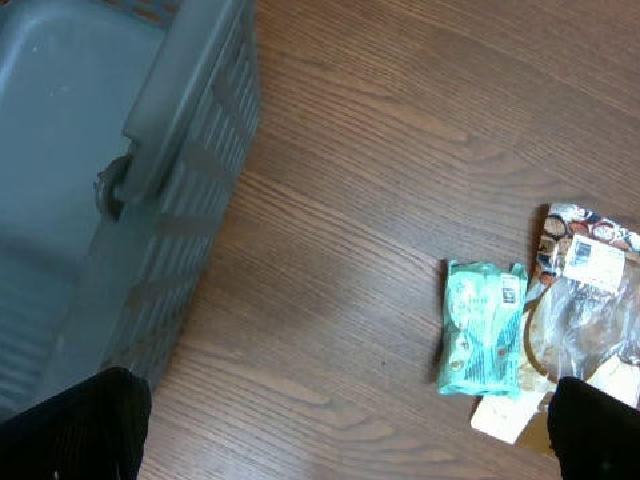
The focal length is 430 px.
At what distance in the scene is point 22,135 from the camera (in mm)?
390

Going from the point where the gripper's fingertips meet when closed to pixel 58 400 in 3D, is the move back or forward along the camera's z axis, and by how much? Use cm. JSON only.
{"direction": "back", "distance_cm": 1.9}

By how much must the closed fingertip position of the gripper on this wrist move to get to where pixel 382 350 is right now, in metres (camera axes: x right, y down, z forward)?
(0.054, 0.070, 0.311)

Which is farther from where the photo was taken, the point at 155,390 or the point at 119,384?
the point at 155,390

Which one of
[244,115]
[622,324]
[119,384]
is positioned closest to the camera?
[119,384]

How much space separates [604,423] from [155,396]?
40.7 cm

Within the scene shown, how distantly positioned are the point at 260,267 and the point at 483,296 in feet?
0.673

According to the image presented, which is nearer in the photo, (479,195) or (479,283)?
(479,283)

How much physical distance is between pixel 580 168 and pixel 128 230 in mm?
409

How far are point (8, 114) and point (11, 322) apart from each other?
0.593 feet

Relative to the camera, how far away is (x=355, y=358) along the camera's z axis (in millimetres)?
406

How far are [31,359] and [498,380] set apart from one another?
15.96 inches

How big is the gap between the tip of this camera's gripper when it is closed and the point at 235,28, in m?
0.193

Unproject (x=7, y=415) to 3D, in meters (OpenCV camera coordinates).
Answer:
(-0.266, 0.149, 0.380)

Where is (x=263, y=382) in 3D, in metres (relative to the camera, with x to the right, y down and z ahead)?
(-0.052, 0.133, 0.407)

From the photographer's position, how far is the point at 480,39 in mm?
410

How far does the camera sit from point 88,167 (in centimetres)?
39.2

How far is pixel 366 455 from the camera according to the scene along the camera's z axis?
1.326 ft

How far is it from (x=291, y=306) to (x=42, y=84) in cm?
29.6

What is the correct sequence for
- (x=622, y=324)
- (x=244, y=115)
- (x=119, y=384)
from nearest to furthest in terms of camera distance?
1. (x=119, y=384)
2. (x=244, y=115)
3. (x=622, y=324)

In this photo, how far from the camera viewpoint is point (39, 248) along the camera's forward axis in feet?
1.270

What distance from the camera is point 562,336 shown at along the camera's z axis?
38.2 centimetres

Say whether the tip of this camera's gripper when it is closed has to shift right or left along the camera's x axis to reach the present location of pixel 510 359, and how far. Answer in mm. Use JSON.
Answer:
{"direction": "right", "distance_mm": 165}

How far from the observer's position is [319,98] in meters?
0.411

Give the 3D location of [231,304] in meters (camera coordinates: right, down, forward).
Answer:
(-0.082, 0.060, 0.409)

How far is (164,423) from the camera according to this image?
40.8cm

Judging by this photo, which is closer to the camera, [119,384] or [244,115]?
[119,384]
